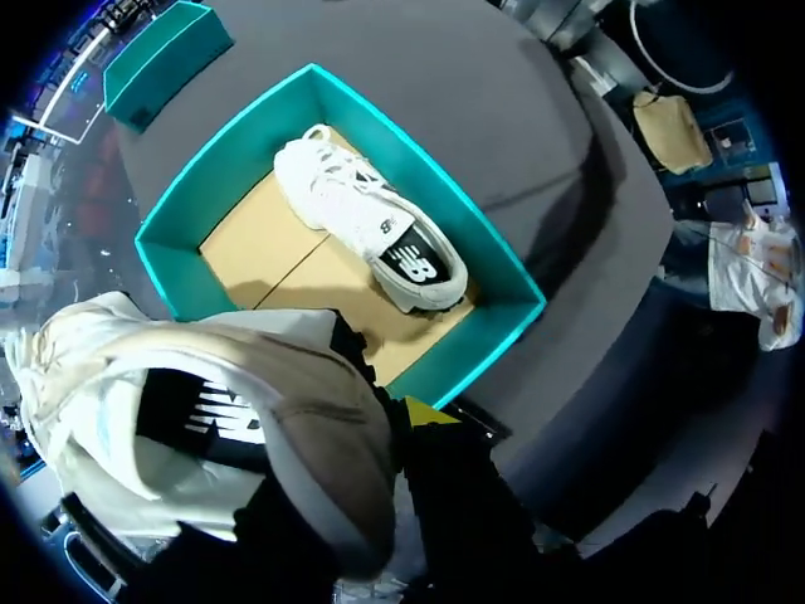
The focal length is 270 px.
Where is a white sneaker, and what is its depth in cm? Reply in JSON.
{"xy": [371, 233], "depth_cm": 25.3}
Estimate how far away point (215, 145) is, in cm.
20.7
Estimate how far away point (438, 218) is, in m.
0.301
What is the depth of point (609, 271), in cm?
38.0
